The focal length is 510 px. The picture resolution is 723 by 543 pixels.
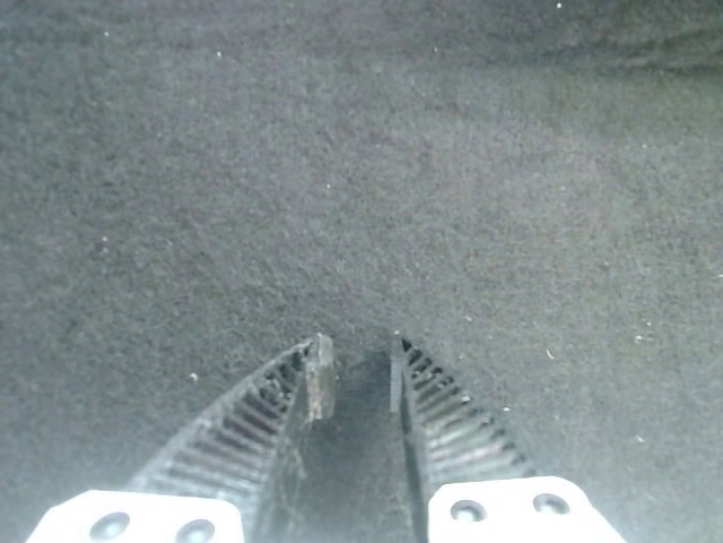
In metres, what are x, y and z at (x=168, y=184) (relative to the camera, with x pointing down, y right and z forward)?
(-0.023, -0.053, 0.133)

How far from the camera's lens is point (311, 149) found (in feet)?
0.443

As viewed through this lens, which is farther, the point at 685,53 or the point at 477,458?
the point at 685,53

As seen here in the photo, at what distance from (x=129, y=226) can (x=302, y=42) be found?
0.218 ft

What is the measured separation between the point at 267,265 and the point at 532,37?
9.4 centimetres

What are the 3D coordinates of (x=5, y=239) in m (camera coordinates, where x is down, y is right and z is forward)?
(-0.008, -0.094, 0.130)

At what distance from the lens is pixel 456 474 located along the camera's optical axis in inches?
3.43

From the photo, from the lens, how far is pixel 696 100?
0.461 ft

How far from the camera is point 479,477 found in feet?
0.285

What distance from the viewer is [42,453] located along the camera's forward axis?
128mm

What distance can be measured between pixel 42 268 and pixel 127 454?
0.052 m

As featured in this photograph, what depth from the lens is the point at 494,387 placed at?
13.3cm

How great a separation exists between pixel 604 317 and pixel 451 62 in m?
0.080

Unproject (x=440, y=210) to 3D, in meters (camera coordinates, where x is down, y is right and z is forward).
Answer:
(-0.016, 0.017, 0.135)

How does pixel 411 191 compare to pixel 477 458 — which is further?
pixel 411 191

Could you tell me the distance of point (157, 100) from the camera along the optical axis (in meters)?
0.134

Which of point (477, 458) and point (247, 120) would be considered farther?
point (247, 120)

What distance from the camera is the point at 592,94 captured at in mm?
139

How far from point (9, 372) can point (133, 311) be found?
0.112 ft

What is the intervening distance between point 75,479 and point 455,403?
0.322 ft

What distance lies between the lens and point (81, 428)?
0.421 ft
